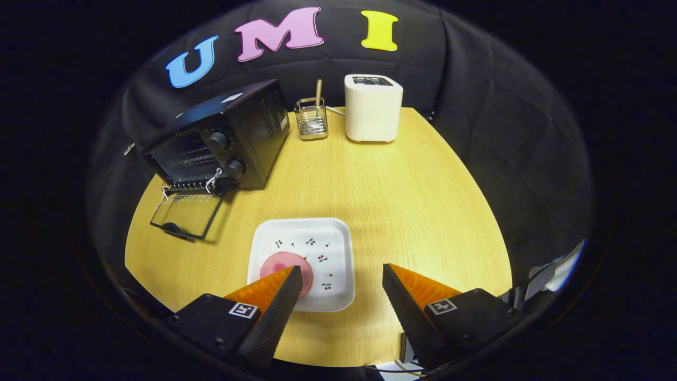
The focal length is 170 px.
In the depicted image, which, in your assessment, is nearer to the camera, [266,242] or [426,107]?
[266,242]

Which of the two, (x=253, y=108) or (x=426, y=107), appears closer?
(x=253, y=108)

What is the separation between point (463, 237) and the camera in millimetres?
223

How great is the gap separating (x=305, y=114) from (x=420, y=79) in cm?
64.6

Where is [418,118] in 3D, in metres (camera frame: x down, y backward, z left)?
(-0.316, -0.504, -0.264)

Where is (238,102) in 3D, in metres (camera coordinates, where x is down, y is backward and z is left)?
(-0.169, -0.192, 0.162)

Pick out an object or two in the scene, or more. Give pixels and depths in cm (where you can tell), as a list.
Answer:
- black toaster oven (222, 139): 20.0 cm
- table (402, 201): 28.3 cm
- small wire basket (311, 119)
- square white plate (318, 248): 23.9 cm
- white box-shaped appliance (373, 109): 31.7 cm

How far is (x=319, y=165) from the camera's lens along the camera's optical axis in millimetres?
360

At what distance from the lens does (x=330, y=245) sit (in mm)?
240

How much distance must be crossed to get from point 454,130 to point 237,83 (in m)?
1.086

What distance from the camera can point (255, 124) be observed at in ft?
0.840

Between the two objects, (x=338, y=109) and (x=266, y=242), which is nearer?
(x=266, y=242)

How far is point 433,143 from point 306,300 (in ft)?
1.566

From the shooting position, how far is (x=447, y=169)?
328 mm

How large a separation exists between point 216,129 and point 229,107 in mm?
44

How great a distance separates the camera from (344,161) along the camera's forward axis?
1.188 ft

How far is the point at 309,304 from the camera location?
0.182 m

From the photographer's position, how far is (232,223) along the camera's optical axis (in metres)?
0.277
